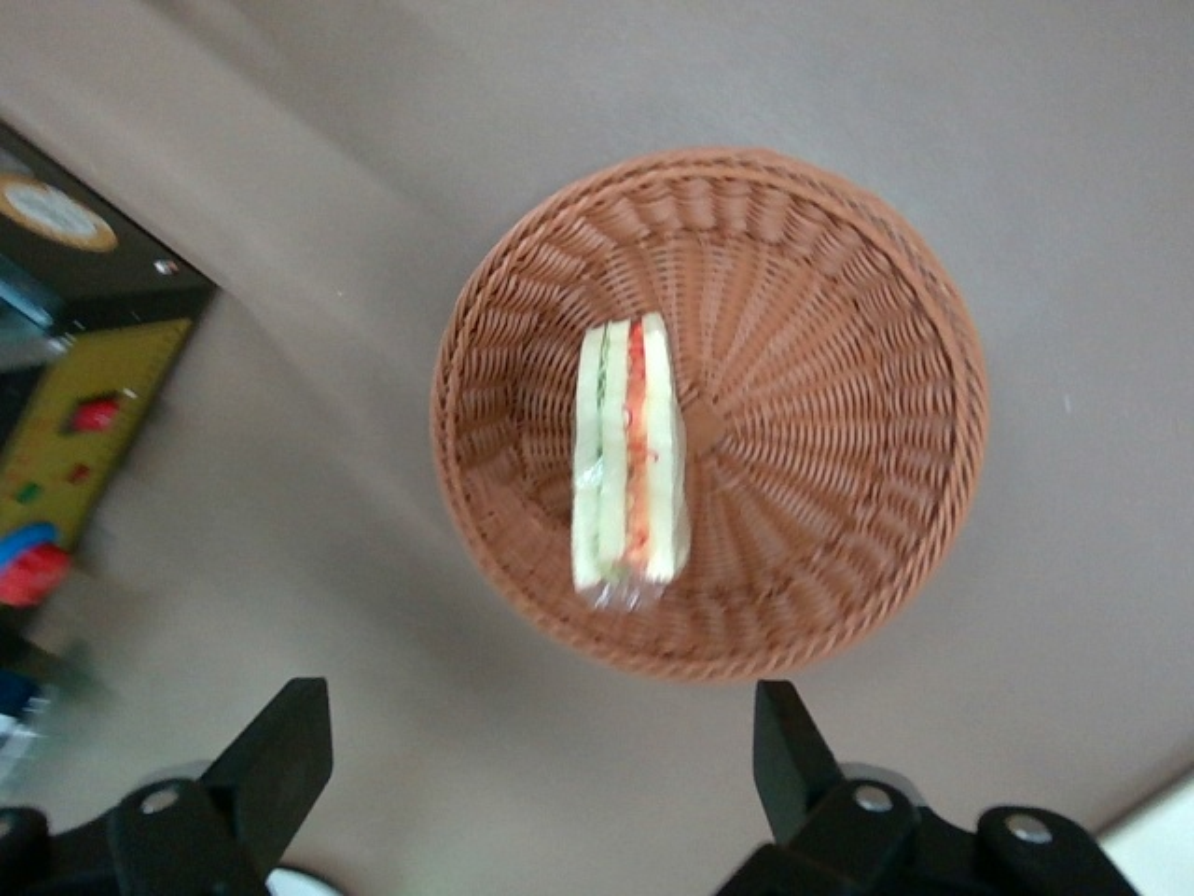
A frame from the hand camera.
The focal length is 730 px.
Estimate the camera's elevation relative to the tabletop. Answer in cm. The camera is 42.8 cm above the tabletop.
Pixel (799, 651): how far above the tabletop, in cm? Relative to the tabletop, the height of pixel (799, 651) is 5.4 cm.
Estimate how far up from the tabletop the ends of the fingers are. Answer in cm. To bring its tips level with the tabletop, the hand must descend 28.9 cm.
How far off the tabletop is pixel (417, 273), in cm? Relative to the tabletop, the height of pixel (417, 273) is 0.0 cm.
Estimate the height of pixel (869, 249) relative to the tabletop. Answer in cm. Relative to the tabletop, the height of pixel (869, 249) is 4.6 cm.
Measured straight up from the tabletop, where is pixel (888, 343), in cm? Pixel (888, 343) is 1.8 cm above the tabletop.
